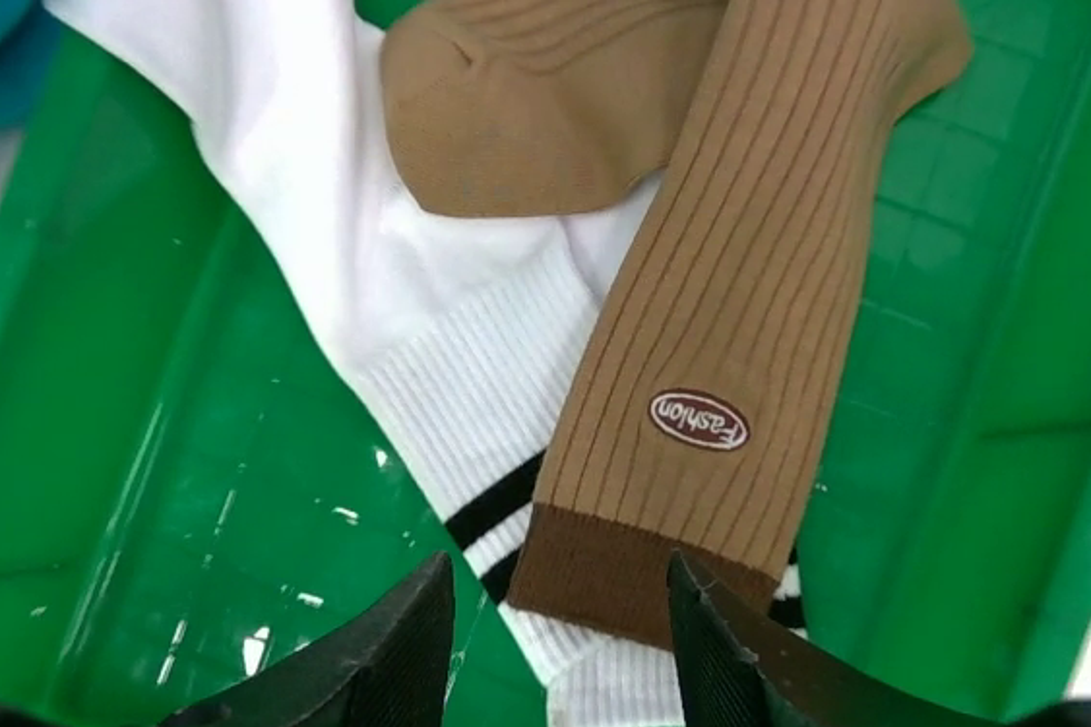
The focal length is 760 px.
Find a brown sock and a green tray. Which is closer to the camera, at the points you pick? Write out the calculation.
Brown sock: pixel (690, 435), depth ≈ 19.7 cm
Green tray: pixel (181, 503), depth ≈ 21.7 cm
Compare the depths: 19.7 < 21.7
Closer: brown sock
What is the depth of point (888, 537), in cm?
21.0
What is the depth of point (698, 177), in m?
0.19
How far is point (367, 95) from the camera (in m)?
0.20
